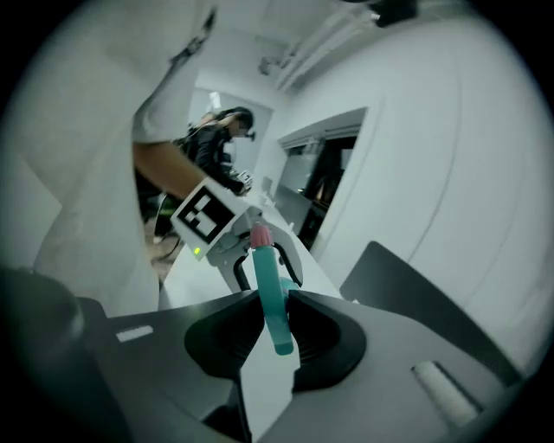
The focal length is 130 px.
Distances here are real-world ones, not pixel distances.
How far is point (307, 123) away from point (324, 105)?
0.278m

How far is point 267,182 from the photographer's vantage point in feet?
5.914

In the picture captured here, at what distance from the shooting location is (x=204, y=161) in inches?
23.55

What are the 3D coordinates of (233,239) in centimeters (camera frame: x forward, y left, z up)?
(16.7, 5.8, -2.2)

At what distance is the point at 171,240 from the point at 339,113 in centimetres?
230.0

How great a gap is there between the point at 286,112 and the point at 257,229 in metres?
2.938

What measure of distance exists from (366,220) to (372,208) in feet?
0.225

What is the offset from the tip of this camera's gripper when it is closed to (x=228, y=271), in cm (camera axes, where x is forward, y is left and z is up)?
(6.8, 6.3, -1.6)

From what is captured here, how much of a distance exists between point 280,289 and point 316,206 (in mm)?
1333

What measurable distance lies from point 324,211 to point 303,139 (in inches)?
45.54

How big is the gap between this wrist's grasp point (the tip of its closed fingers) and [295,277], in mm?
86

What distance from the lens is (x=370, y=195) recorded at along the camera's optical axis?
58.3 cm

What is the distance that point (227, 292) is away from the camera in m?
0.311

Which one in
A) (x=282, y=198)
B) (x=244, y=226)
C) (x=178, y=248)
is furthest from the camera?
(x=178, y=248)

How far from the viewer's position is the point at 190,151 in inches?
25.10

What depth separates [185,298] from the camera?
24.9 centimetres

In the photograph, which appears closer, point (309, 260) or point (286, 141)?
point (309, 260)

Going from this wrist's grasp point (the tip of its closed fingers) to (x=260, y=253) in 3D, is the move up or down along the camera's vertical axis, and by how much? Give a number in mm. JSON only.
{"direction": "up", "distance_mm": 30}

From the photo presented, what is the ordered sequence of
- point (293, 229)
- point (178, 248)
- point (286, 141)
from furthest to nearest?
point (286, 141) → point (178, 248) → point (293, 229)

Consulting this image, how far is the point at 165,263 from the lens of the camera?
112.2 centimetres

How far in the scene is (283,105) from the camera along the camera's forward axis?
2023mm

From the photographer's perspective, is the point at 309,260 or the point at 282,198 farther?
the point at 282,198

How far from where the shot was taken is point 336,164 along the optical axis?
134.1 centimetres

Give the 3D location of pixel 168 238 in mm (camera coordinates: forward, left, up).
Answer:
(1465, 1478, -210)

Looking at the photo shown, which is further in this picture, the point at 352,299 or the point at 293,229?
the point at 293,229

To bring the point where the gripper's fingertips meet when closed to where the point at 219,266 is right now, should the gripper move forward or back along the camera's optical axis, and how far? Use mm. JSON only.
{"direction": "forward", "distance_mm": 67}

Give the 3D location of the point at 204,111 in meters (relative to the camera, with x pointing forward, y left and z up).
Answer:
(1.782, 1.338, 2.067)
